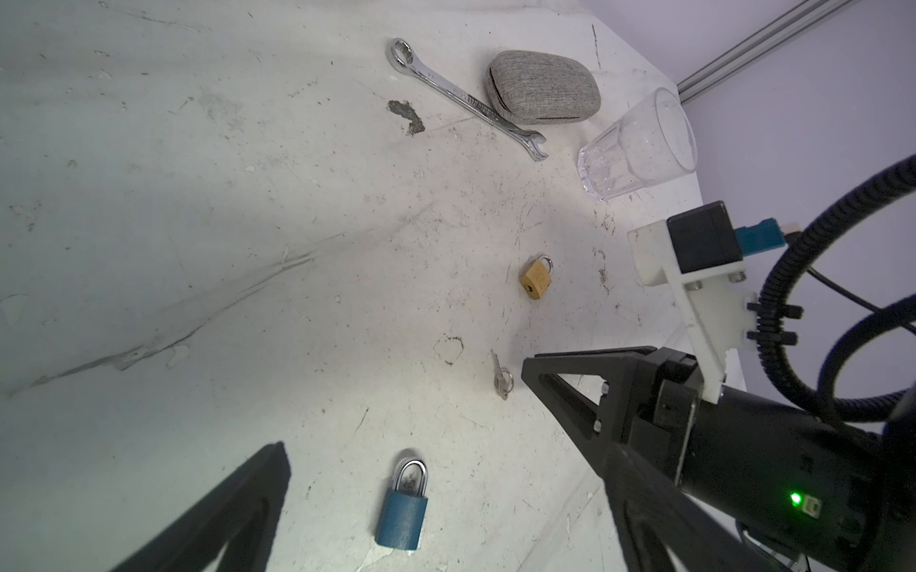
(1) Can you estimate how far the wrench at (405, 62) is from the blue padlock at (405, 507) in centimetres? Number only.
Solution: 29.2
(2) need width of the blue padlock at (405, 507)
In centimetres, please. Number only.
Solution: 2.4
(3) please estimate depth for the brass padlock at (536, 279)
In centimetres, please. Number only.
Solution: 27.6
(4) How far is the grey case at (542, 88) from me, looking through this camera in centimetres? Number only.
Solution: 29.6
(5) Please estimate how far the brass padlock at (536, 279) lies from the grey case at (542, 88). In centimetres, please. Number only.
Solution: 16.6
